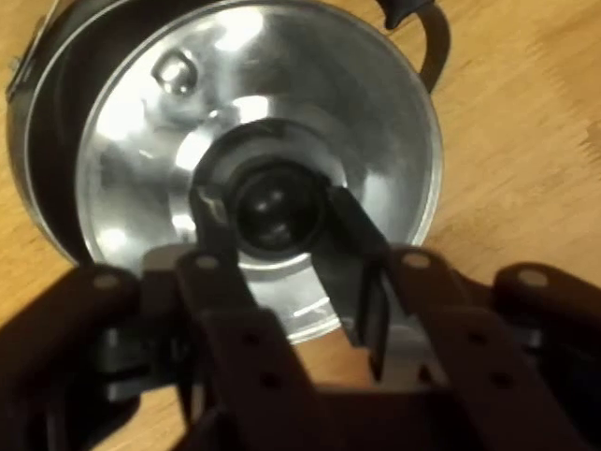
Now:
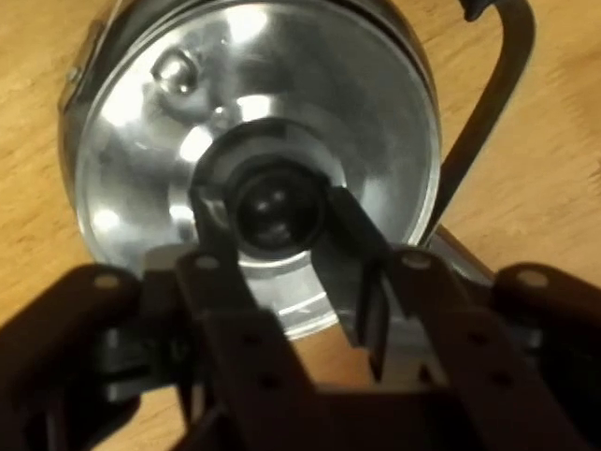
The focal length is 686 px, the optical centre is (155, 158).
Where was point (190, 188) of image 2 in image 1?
moved
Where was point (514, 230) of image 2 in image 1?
[508, 203]
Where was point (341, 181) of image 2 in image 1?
moved
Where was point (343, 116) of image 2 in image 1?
moved
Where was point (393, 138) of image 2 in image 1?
moved
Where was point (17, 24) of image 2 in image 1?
[13, 39]
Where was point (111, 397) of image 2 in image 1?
on the gripper
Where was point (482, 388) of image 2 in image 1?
on the gripper
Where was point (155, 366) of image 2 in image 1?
on the gripper
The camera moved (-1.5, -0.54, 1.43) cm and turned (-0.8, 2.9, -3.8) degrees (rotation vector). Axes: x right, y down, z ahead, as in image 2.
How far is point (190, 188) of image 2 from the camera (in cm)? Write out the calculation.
Match in image 1: it moved, so can't triangulate
Depth by eye ≈ 16.3 cm
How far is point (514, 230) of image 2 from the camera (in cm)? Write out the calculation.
Match in image 1: (508, 203)
Lens distortion: small
Corrected for the turn = (508, 203) rotated by (0.8, -2.9, 3.8) degrees = (462, 214)
Parallax in x = 462 − 514 = -52 px
Pixels from centre = 462 − 155 = 307 px
Depth = (focal length × move right − pixels from centre × move ahead) ÷ parallax = (686 × (-1.5) − 307 × 1.43) ÷ (-52) = (-1029 − 439.01) ÷ (-52) = -1468.01 ÷ (-52) = 28.2 cm
